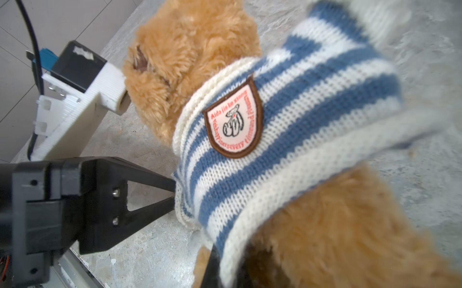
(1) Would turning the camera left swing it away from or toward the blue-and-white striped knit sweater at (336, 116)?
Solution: away from
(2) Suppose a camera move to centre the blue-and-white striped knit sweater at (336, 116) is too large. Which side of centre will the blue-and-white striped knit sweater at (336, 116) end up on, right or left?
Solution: left
